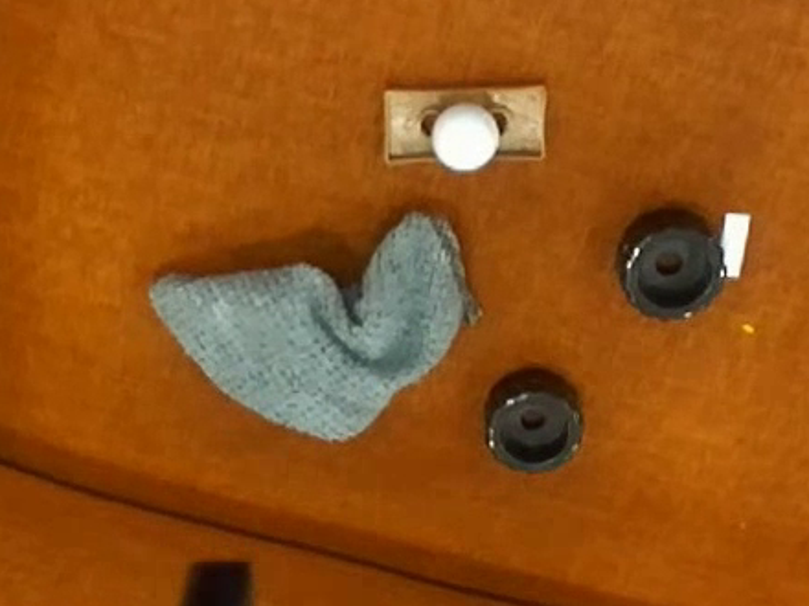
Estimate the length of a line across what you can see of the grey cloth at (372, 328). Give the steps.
True size ≈ 16.5 cm
Opposite edges: (203, 371), (474, 303)
Size in the image = sqrt((474 - 203)^2 + (371 - 303)^2) = 279 px
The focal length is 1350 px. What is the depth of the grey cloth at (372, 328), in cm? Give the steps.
Depth = focal length * true size / size in the image = 1350 * 16.5 / 279 = 79.8 cm
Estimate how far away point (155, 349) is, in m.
0.842
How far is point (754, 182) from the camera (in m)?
0.772
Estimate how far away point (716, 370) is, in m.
0.822
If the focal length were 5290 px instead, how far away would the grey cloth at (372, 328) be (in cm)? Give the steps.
Depth = focal length * true size / size in the image = 5290 * 16.5 / 279 = 312.8 cm
